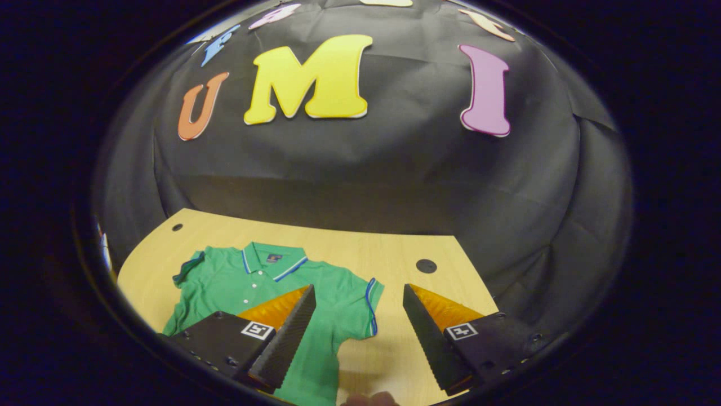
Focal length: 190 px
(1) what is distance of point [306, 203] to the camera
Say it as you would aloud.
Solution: Forty-nine centimetres
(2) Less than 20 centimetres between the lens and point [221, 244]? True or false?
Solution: False
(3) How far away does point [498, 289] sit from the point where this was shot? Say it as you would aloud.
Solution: Fifty-one centimetres
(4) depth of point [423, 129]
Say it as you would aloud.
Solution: Thirty-six centimetres
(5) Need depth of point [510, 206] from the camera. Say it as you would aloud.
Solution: Forty centimetres
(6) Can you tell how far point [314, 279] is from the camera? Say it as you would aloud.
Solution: Thirty-six centimetres
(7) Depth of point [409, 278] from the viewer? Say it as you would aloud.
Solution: Thirty-seven centimetres
